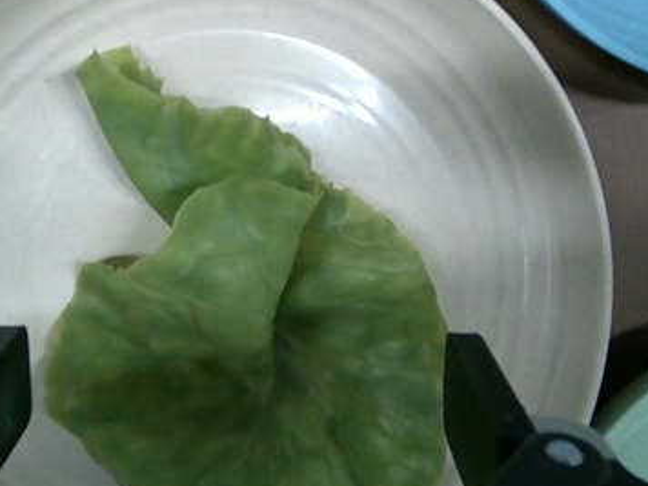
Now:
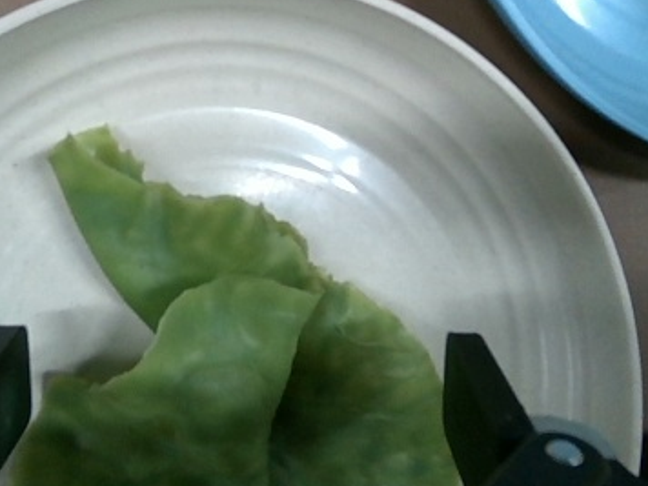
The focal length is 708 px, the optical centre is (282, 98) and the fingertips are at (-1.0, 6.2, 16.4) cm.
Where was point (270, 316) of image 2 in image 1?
[274, 213]
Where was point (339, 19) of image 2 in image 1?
out of view
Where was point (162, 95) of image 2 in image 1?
[179, 18]
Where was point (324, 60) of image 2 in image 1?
out of view
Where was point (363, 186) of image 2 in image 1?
[363, 104]
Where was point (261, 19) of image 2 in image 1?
out of view
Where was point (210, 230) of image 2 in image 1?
[220, 138]
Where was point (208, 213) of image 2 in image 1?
[219, 123]
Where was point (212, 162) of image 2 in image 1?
[224, 79]
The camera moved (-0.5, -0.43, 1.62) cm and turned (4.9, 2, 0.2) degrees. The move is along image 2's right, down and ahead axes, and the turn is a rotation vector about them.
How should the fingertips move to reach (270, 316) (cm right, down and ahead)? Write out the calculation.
In image 1: (274, 213)
Lens distortion: small
Without the rotation = (274, 213) rotated by (-4.9, -2, -0.2) degrees = (249, 276)
Parallax in y = 276 - 316 = -40 px
Pixels from centre = 276 - 98 = 178 px
Depth = (focal length * move down - pixels from centre * move ahead) / parallax = (708 * (-0.43) - 178 * 1.62) / (-40) = (-304.44 - 288.36) / (-40) = -592.8 / (-40) = 14.8 cm
Right of the camera = (x - centre x) * depth / focal length = (270 - 282) * 14.8 / 708 = -0.3 cm
Down from the camera = (y - centre y) * depth / focal length = (316 - 98) * 14.8 / 708 = 4.6 cm
Offset = (right, down, depth) - fingertips = (-0.3, 4.6, 14.8) - (-1.0, 6.2, 16.4) = (0.7, -1.6, -1.6) cm
Between the fingers? maybe
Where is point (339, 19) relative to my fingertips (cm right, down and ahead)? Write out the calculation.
In image 1: out of view, so can't triangulate
Depth by eye ~ 16.3 cm
Right of the camera = (x - centre x) * depth / focal length = (339 - 282) * 16.3 / 708 = 1.3 cm
Down from the camera = (y - centre y) * depth / focal length = (19 - 98) * 16.3 / 708 = -1.8 cm
Offset = (right, down, depth) - fingertips = (1.3, -1.8, 16.3) - (-1.0, 6.2, 16.4) = (2.3, -8.0, -0.1) cm
Between the fingers? no
